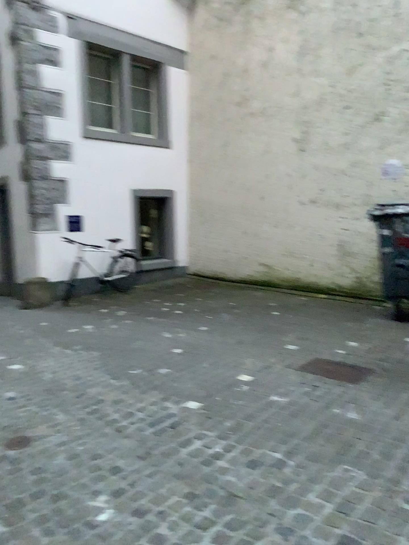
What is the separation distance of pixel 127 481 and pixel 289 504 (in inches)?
32.4

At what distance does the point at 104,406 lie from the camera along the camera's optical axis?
10.7 ft

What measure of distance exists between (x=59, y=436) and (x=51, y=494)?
0.62 meters

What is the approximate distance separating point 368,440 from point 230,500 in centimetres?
95

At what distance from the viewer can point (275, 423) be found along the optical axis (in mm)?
2871

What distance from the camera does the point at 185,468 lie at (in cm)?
244

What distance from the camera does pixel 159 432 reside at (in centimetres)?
285

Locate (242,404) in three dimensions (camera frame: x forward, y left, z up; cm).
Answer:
(317, -28, -97)

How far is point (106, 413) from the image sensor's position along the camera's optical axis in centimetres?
315

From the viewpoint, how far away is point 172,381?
3.68 metres

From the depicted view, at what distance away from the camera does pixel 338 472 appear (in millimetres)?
2340

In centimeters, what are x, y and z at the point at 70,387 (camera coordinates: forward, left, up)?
(366, 108, -98)

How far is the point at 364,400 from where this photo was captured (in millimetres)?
3105

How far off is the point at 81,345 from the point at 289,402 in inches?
101

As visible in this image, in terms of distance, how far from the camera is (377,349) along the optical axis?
4137 millimetres

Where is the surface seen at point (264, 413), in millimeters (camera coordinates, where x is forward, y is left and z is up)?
(3021, -406, -983)
